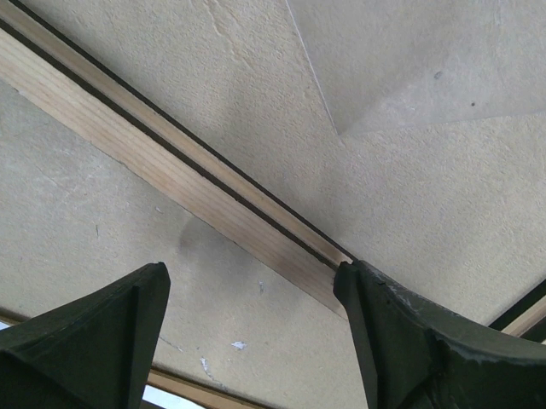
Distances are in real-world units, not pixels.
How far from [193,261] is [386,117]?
0.103 meters

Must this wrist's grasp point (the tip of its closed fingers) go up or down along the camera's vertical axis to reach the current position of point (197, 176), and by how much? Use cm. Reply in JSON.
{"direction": "up", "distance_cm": 3.7}

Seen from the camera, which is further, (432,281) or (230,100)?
(432,281)

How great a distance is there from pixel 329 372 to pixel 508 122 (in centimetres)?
14.7

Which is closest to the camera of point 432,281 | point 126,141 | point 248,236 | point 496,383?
point 496,383

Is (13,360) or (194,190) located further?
(194,190)

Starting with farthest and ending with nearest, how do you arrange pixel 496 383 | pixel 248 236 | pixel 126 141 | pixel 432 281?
pixel 432 281 → pixel 248 236 → pixel 126 141 → pixel 496 383

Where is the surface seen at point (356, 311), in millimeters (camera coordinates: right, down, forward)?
(31, 39, 134)

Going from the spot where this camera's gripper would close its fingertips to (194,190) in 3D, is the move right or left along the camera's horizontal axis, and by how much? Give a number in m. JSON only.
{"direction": "left", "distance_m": 0.024}

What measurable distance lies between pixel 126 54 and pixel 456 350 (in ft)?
0.445

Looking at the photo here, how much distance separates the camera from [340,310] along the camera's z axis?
0.171 meters

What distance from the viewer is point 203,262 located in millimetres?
165

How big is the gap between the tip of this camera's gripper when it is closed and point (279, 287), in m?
0.029

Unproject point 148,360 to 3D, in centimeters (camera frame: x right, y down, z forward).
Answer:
(-4.3, 5.4, 12.5)

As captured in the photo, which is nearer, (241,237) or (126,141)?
(126,141)

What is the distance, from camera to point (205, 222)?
0.519 ft

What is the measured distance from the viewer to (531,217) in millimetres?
166

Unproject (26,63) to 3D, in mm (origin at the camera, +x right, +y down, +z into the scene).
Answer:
(-79, -45, 118)

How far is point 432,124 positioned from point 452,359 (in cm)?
10.8

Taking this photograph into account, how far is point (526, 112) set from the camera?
148mm

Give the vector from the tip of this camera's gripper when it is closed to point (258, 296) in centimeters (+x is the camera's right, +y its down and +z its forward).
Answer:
(0.0, 1.8, 2.6)

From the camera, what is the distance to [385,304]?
0.100 meters

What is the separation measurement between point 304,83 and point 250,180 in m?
0.044

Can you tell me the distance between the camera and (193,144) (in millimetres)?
144

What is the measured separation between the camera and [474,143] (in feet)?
0.496

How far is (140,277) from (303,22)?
10.5cm

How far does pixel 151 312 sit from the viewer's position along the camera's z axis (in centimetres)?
12.7
